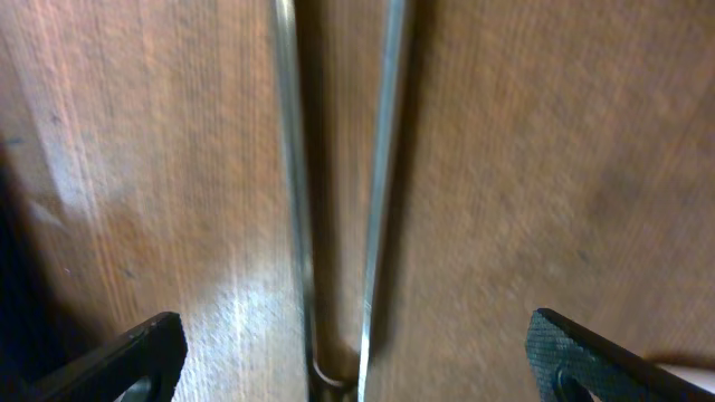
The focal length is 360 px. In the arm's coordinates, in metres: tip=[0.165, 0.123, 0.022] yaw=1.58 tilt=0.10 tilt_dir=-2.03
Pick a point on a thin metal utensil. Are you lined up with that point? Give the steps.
Thin metal utensil: pixel (294, 144)
Where the gripper would land: (365, 256)
Offset right in the image ~ -0.024 m
Offset up in the image ~ 0.040 m
Image right, in the arm's axes = (cos(yaw), sin(yaw)) = (cos(1.58), sin(1.58)) = (-0.009, 1.000)
Image up, in the arm's axes = (-sin(yaw), cos(yaw)) = (-1.000, -0.009)
Move = offset right * image right + offset up * image up = -0.024 * (-0.009, 1.000) + 0.040 * (-1.000, -0.009) = (-0.040, -0.024) m
Goal = tip + move = (0.165, 0.123) + (-0.040, -0.024) = (0.125, 0.099) m
Length of the move = sqrt((-0.040)**2 + (-0.024)**2) = 0.047 m
Lined up (within 0.02 m)? 0.047 >= 0.02, so no
